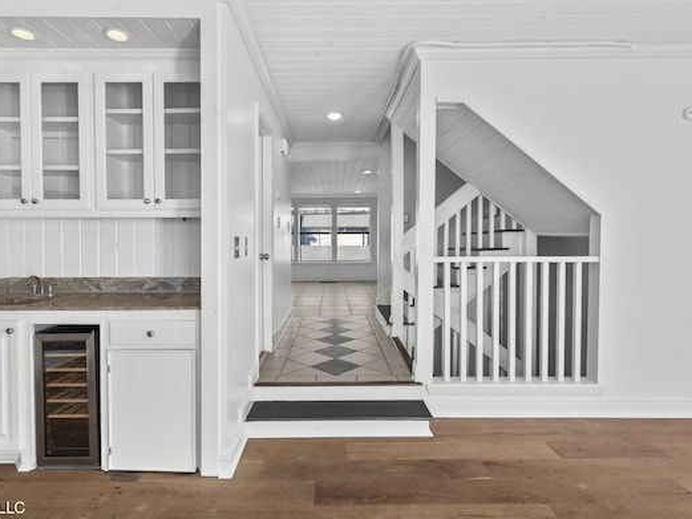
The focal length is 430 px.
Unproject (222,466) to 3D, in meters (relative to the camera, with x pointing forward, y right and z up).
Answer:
(2.19, -0.63, -1.06)

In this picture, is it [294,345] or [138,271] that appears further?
[294,345]

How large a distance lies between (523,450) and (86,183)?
2.93 meters

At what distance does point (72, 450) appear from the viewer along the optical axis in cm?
222

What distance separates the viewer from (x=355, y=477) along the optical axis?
2.21 m

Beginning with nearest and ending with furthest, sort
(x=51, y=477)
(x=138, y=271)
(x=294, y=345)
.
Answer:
(x=51, y=477), (x=138, y=271), (x=294, y=345)

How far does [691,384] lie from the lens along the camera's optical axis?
3.01 metres

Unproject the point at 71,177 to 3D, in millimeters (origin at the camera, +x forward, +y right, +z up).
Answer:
(2428, -1607, 482)

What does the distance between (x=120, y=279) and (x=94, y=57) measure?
4.34 ft

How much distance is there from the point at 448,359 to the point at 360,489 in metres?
1.21

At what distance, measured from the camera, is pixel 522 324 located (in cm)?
467

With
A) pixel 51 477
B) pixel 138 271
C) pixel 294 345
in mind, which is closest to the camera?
pixel 51 477

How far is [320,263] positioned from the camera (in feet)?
34.7

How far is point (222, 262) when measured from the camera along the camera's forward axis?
218 cm

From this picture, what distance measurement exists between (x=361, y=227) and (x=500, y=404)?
8048 millimetres

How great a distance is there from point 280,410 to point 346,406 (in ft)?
1.37

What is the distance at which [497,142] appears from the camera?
317cm

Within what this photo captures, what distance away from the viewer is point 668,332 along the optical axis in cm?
299

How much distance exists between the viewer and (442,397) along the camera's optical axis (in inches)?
116

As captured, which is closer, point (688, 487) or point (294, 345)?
point (688, 487)

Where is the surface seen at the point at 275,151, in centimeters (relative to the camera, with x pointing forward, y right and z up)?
(410, -69, 105)

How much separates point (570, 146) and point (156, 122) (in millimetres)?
2649

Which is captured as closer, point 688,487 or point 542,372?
point 688,487
